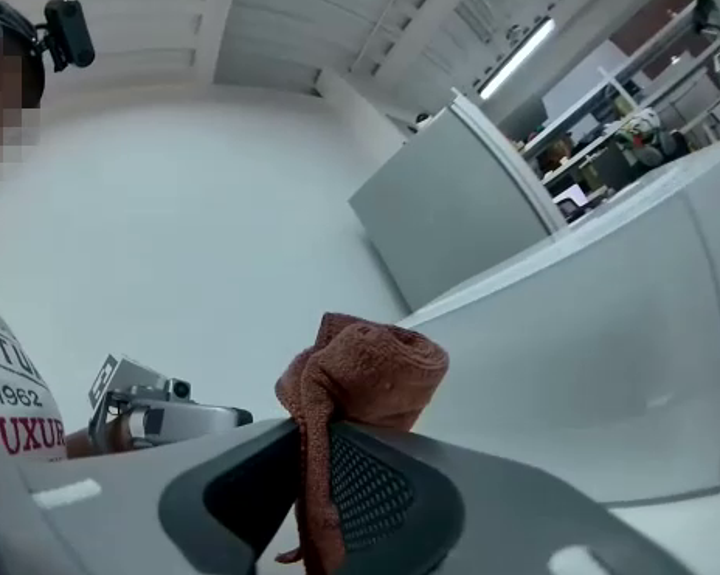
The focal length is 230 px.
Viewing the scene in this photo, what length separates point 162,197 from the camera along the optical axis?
637mm

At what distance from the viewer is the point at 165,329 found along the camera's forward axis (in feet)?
1.640

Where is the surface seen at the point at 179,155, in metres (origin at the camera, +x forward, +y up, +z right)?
(0.742, 0.575, -0.733)

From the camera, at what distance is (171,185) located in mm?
675

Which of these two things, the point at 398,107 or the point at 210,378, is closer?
the point at 210,378

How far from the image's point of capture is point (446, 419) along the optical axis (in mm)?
257

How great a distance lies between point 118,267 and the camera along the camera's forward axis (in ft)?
1.570

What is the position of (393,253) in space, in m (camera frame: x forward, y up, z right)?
(0.863, 0.125, 0.123)

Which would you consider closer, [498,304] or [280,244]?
[498,304]

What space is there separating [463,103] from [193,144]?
41.97 inches

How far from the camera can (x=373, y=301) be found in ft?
3.087

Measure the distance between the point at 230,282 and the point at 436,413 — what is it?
65.8 centimetres

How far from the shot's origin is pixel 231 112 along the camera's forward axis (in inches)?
40.43

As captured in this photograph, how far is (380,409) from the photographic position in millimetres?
98

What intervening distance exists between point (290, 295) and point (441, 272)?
0.506 m

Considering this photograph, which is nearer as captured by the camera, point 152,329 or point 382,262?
point 152,329

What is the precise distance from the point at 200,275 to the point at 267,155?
0.717m

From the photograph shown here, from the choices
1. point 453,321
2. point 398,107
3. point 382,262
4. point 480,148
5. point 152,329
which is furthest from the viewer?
point 398,107

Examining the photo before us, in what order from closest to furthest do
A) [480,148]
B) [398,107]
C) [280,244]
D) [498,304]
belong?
[498,304] → [480,148] → [280,244] → [398,107]

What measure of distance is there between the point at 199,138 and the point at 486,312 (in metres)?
1.271

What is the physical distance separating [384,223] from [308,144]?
770 mm

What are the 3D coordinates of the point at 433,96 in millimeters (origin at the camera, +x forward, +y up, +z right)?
(2392, 2270, 943)

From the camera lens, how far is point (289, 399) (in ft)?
0.311
